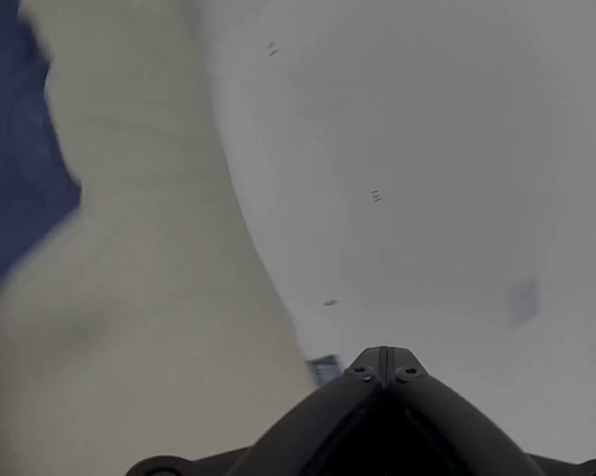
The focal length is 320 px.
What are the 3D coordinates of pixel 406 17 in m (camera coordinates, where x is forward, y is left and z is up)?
(0.991, -0.367, 0.843)

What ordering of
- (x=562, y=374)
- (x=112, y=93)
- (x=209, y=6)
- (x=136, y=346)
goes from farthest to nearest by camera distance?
(x=562, y=374) → (x=209, y=6) → (x=112, y=93) → (x=136, y=346)

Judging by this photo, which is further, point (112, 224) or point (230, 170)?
point (230, 170)

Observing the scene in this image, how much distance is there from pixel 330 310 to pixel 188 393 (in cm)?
76.2

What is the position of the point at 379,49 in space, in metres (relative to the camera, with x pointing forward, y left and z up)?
(1.028, -0.266, 0.695)

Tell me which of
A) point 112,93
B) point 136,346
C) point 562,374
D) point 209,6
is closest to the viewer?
point 136,346

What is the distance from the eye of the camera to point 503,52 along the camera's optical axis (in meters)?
0.980

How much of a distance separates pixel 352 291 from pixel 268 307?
32.6cm

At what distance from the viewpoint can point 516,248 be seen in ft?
3.724

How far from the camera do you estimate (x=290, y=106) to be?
1.090m

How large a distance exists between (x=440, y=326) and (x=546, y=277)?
0.557m

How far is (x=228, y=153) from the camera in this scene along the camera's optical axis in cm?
113.2

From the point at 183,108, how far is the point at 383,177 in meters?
0.710

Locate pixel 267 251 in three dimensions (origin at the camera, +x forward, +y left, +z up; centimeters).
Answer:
(119.3, 11.2, -5.1)

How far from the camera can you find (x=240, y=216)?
46.19 inches

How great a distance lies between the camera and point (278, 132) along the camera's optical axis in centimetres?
111.0

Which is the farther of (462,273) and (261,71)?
(462,273)

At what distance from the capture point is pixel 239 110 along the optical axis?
1.102 metres

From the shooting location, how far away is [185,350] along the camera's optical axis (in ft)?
1.896

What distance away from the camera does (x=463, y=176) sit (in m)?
1.096

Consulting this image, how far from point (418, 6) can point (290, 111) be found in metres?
0.659

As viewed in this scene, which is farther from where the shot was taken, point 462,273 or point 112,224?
point 462,273

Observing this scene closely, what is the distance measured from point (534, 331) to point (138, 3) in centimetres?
186.5
